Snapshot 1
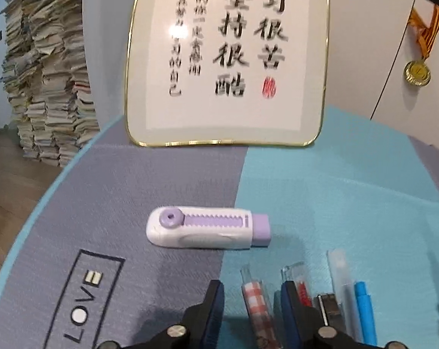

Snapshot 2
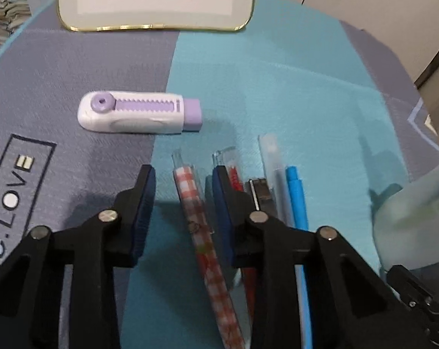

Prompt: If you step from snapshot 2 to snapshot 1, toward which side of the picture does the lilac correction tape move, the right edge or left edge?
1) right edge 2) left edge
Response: 1

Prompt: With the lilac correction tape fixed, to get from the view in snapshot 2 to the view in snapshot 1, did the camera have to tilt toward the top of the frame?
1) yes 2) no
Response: 1

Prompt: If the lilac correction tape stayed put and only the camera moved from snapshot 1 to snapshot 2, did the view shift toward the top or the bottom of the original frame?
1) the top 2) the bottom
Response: 2

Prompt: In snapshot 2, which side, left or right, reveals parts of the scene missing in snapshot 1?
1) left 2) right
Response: 2

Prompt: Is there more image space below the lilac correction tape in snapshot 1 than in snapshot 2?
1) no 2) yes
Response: 1

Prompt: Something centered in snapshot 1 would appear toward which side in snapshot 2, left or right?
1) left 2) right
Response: 1

